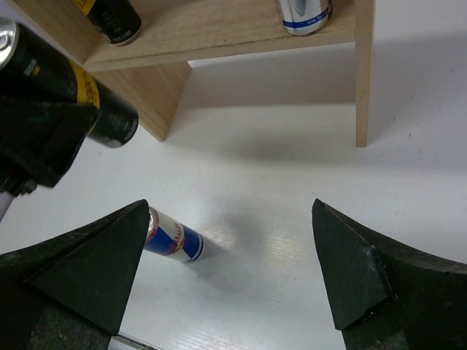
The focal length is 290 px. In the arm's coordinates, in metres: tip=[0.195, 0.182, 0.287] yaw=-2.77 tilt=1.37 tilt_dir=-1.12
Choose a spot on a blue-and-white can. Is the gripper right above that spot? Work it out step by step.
Blue-and-white can: at (303, 16)
Going straight down, the gripper lands at: (315, 278)
Offset right in the picture ≈ 0.051 m, after correcting for the viewing angle (in raw pixels, the point is left of the landing spot)
Offset up in the picture ≈ 0.197 m
Picture right, in the arm's axes = (cos(yaw), sin(yaw)) = (cos(-2.77), sin(-2.77)) = (-0.932, -0.363)
Picture up, in the arm's axes = (-sin(yaw), cos(yaw)) = (0.363, -0.932)
Move = offset right * picture right + offset up * picture up = 0.051 * (-0.932, -0.363) + 0.197 * (0.363, -0.932) = (0.024, -0.202) m
New position = tip + move = (0.195, 0.182) + (0.024, -0.202) = (0.219, -0.020) m
Distance to move = sqrt(0.024^2 + (-0.202)^2) = 0.203 m
Lined up (within 0.02 m)? 0.203 >= 0.02, so no
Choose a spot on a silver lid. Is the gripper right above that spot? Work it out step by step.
Silver lid: at (12, 39)
Going straight down, the gripper lands at: (315, 278)
Offset right in the picture ≈ -0.139 m
Offset up in the picture ≈ 0.122 m
Picture right, in the arm's axes = (cos(yaw), sin(yaw)) = (cos(-2.77), sin(-2.77)) = (-0.932, -0.363)
Picture up, in the arm's axes = (-sin(yaw), cos(yaw)) = (0.363, -0.932)
Move = offset right * picture right + offset up * picture up = -0.139 * (-0.932, -0.363) + 0.122 * (0.363, -0.932) = (0.174, -0.063) m
New position = tip + move = (0.195, 0.182) + (0.174, -0.063) = (0.369, 0.119) m
Distance to move = sqrt(0.174^2 + (-0.063)^2) = 0.185 m
Lined up (within 0.02 m)? 0.185 >= 0.02, so no
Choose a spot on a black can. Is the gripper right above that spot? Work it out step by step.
Black can: at (36, 73)
Going straight down, the gripper lands at: (315, 278)
Offset right in the picture ≈ -0.140 m
Offset up in the picture ≈ 0.111 m
Picture right, in the arm's axes = (cos(yaw), sin(yaw)) = (cos(-2.77), sin(-2.77)) = (-0.932, -0.363)
Picture up, in the arm's axes = (-sin(yaw), cos(yaw)) = (0.363, -0.932)
Move = offset right * picture right + offset up * picture up = -0.140 * (-0.932, -0.363) + 0.111 * (0.363, -0.932) = (0.171, -0.053) m
New position = tip + move = (0.195, 0.182) + (0.171, -0.053) = (0.366, 0.129) m
Distance to move = sqrt(0.171^2 + (-0.053)^2) = 0.179 m
Lined up (within 0.02 m)? 0.179 >= 0.02, so no
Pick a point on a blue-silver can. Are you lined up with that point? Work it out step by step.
Blue-silver can: at (169, 238)
Going straight down, the gripper lands at: (315, 278)
Offset right in the picture ≈ -0.170 m
Offset up in the picture ≈ 0.047 m
Picture right, in the arm's axes = (cos(yaw), sin(yaw)) = (cos(-2.77), sin(-2.77)) = (-0.932, -0.363)
Picture up, in the arm's axes = (-sin(yaw), cos(yaw)) = (0.363, -0.932)
Move = offset right * picture right + offset up * picture up = -0.170 * (-0.932, -0.363) + 0.047 * (0.363, -0.932) = (0.176, 0.018) m
New position = tip + move = (0.195, 0.182) + (0.176, 0.018) = (0.371, 0.200) m
Distance to move = sqrt(0.176^2 + 0.018^2) = 0.177 m
Lined up (within 0.02 m)? 0.177 >= 0.02, so no
